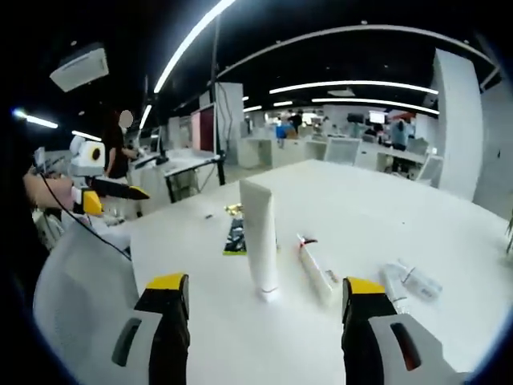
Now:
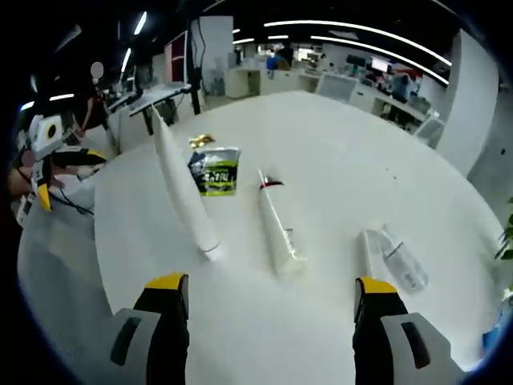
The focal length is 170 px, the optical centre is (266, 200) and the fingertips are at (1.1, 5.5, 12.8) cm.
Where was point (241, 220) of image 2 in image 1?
[288, 272]
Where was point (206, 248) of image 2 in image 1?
[269, 287]
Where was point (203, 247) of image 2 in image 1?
[266, 286]
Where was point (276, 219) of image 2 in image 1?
[316, 266]
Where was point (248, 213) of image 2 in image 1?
[294, 266]
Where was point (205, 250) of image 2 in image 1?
[266, 291]
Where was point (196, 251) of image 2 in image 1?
[252, 295]
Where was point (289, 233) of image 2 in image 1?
[329, 273]
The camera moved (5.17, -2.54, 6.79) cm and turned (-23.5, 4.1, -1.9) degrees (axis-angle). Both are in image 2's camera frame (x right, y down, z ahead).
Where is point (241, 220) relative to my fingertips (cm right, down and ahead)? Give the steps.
Same point in image 1: (288, 272)
Lens distortion: small
Without the rotation = (288, 272) rotated by (23.5, -4.1, 1.9) degrees = (273, 199)
Disparity in x = 273 - 241 = 32 px
Pixels from centre = 273 - 266 = 7 px
Depth = (focal length * move right - pixels from centre * move ahead) / disparity = (170 * 5.17 - 7 * 6.79) / 32 = (878.9 - 47.53) / 32 = 831.37 / 32 = 26.0 cm
Right of the camera = (x - centre x) * depth / focal length = (241 - 266) * 26.0 / 170 = -3.8 cm
Down from the camera = (y - centre y) * depth / focal length = (220 - 200) * 26.0 / 170 = 3.1 cm
From the fingertips = (right, down, depth) - fingertips = (-3.8, 3.1, 26.0) - (1.1, 5.5, 12.8) = (-4.9, -2.4, 13.2) cm
Would the fingertips close on that exact spot? no
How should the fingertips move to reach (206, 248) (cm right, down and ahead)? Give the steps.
Same point in image 1: (269, 287)
Lens distortion: too large to triangulate
Depth ~ 17.5 cm
Right of the camera ~ -6.7 cm
Down from the camera ~ 5.3 cm
From the fingertips = (right, down, depth) - fingertips = (-6.7, 5.3, 17.5) - (1.1, 5.5, 12.8) = (-7.8, -0.2, 4.7) cm
Would the fingertips close on that exact spot? no
